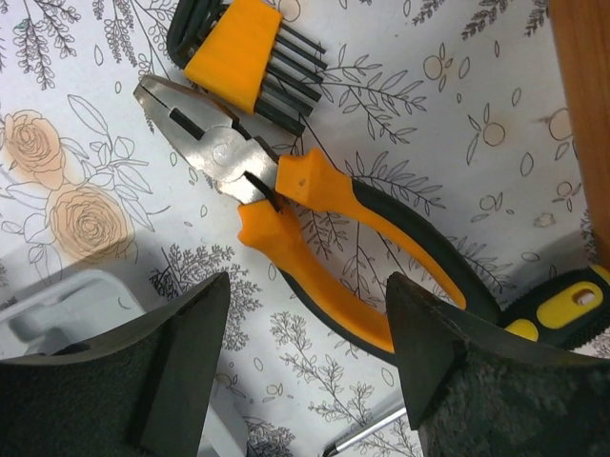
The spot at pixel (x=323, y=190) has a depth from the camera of 0.13 m.
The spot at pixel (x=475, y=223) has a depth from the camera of 0.15 m.
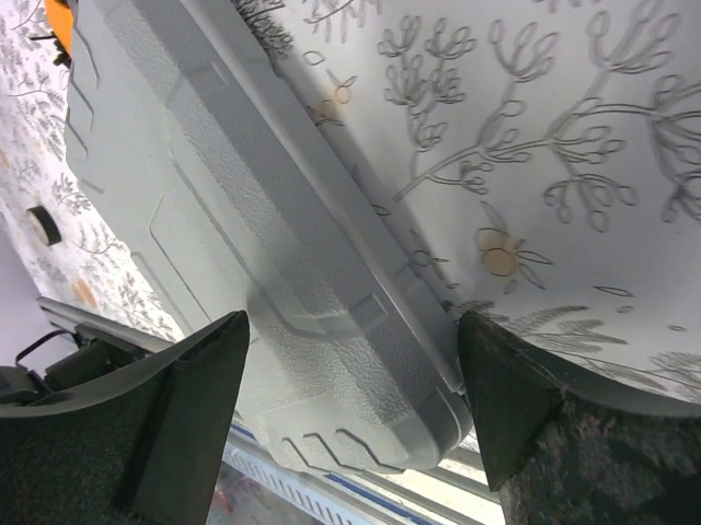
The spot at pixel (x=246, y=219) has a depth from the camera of 0.14 m.
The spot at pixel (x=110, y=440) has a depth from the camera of 0.07 m.
